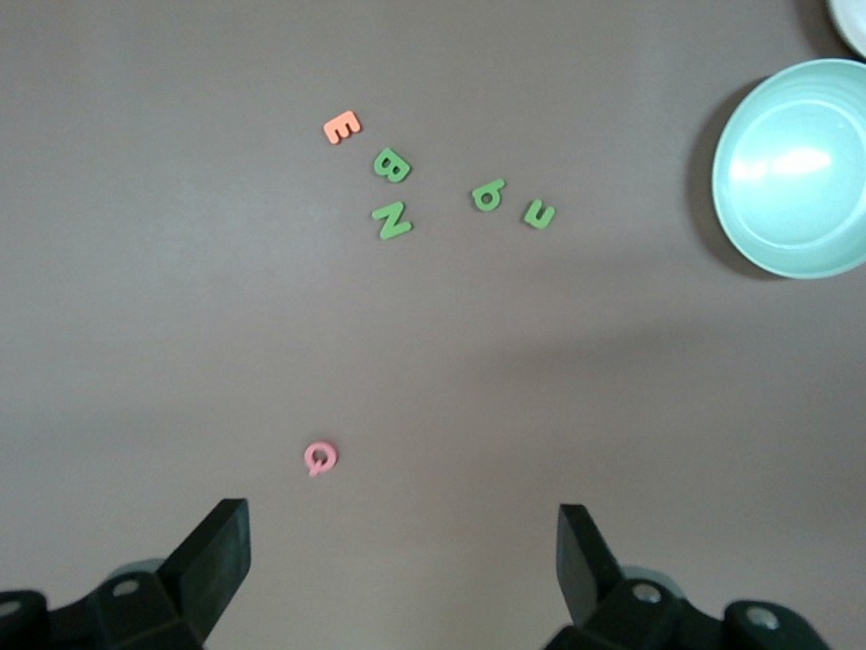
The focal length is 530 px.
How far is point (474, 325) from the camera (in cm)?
53.8
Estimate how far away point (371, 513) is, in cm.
57.2
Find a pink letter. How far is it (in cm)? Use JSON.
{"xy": [321, 459], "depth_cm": 55.8}
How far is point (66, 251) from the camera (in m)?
0.522
